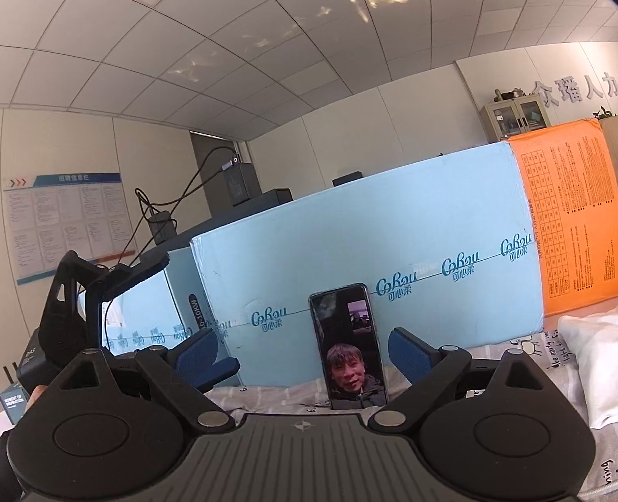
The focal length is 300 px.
**Question:** Estimate how far from the lens the long blue box near column 371, row 281 is.
A: 0.37 m B: 0.25 m
**Answer:** A

**Question:** Compare the depth of the phone near column 346, row 345 and the surface at column 388, row 145. Which is farther?
A: the phone near column 346, row 345 B: the surface at column 388, row 145
**Answer:** B

**Question:** Depth of the surface at column 307, row 171 from the viewer?
A: 2.28 m B: 7.93 m C: 1.23 m D: 4.26 m
**Answer:** D

**Question:** Is the surface at column 313, row 271 out past 0.9 m from the camera?
A: Yes B: No
**Answer:** B

**Question:** Find out if the surface at column 129, row 230 is farther than 1 m from the camera
A: Yes B: No
**Answer:** A

**Question:** Can you tell how much farther the camera is from the surface at column 278, row 101 than from the surface at column 146, row 179?
A: 0.24 m B: 0.86 m C: 0.46 m D: 0.13 m
**Answer:** B

**Question:** Give an estimate of the distance between the phone near column 346, row 345 and the long blue box near column 371, row 281.
A: 0.09 m B: 0.05 m
**Answer:** A

**Question:** What depth does the camera see the surface at column 164, row 128 at?
A: 3.03 m B: 6.22 m
**Answer:** A

